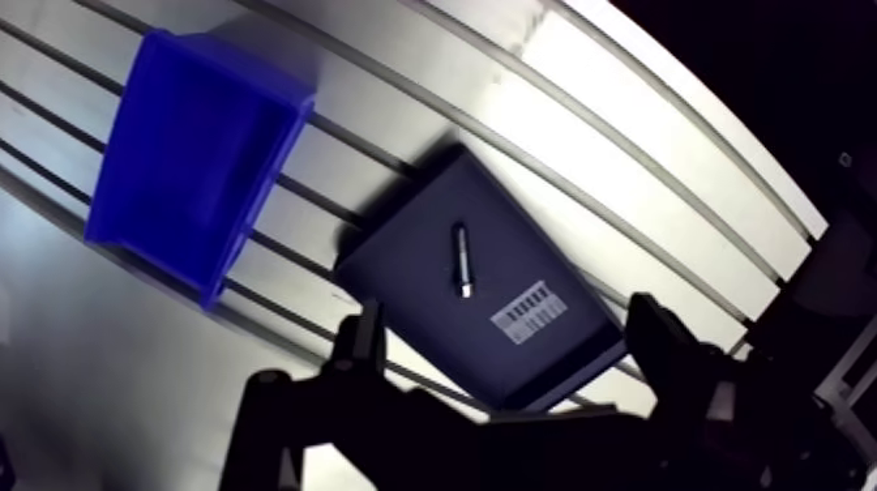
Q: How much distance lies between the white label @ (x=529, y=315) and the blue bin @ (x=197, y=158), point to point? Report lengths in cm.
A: Looks like 27.4 cm.
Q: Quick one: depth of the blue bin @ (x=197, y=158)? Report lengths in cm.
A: Estimated at 33.1 cm.
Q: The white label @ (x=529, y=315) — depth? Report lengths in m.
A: It's about 0.379 m away.
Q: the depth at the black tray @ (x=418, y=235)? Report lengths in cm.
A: It's about 35.1 cm away.
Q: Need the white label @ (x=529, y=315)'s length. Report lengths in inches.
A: It measures roughly 2.0 in.
